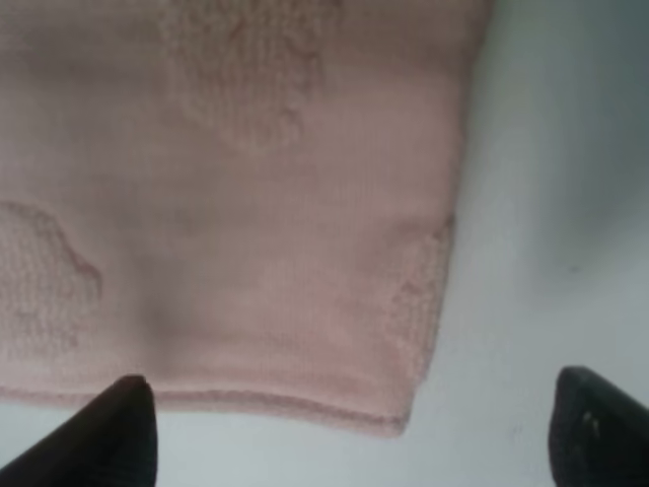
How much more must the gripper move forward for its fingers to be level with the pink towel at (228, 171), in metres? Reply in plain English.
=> The fingertips would come level with the pink towel at (228, 171) after a forward move of 0.022 metres.
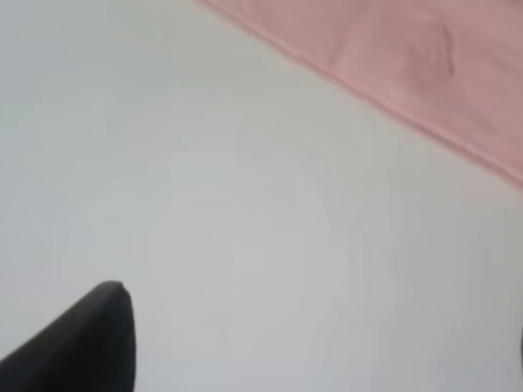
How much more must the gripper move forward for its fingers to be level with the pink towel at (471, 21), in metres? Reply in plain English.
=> The fingertips would come level with the pink towel at (471, 21) after a forward move of 0.167 metres.
